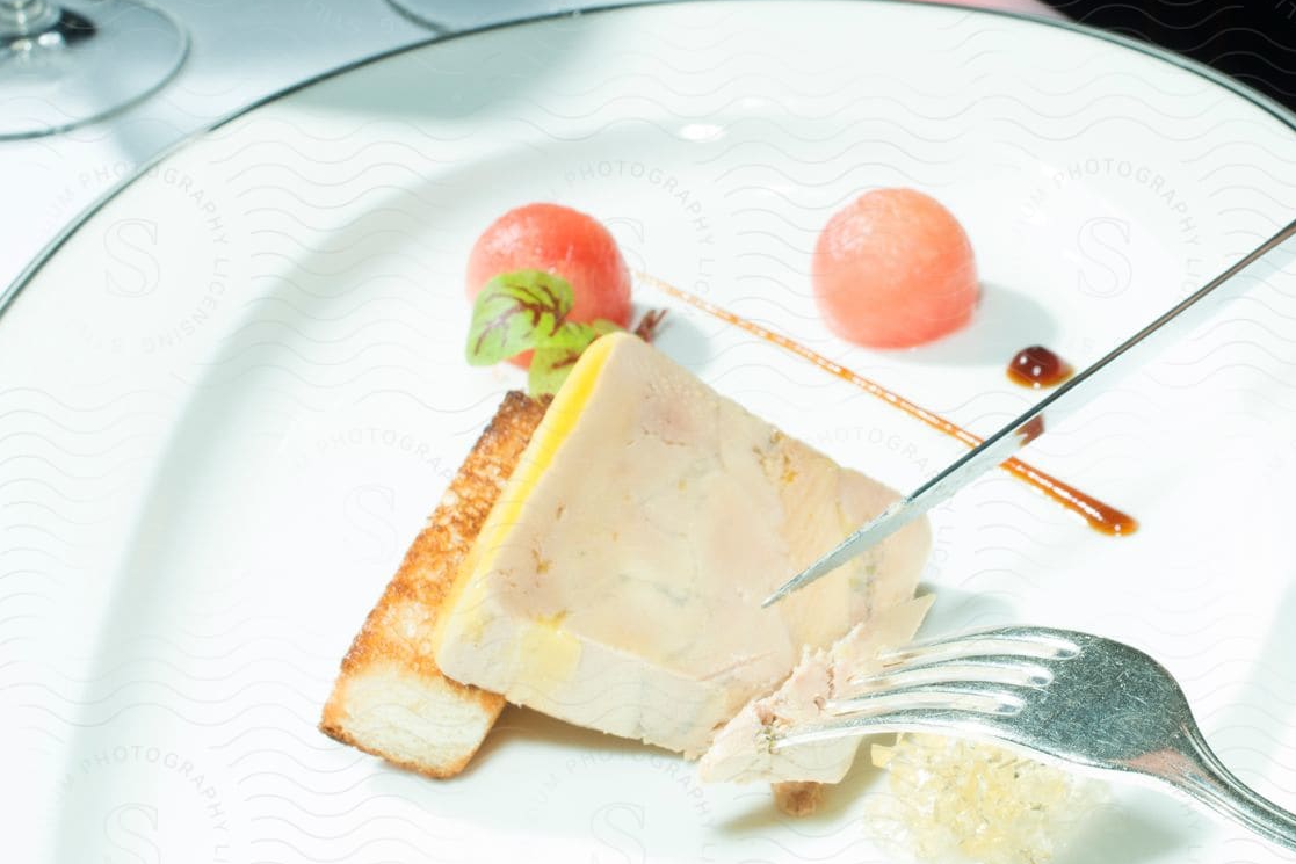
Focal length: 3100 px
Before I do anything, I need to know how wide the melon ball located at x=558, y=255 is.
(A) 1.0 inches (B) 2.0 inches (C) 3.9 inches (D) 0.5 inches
A
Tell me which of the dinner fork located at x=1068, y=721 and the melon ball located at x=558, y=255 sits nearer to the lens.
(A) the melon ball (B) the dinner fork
B
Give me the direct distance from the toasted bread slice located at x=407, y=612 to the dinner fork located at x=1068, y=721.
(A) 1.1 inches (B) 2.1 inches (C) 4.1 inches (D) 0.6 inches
C
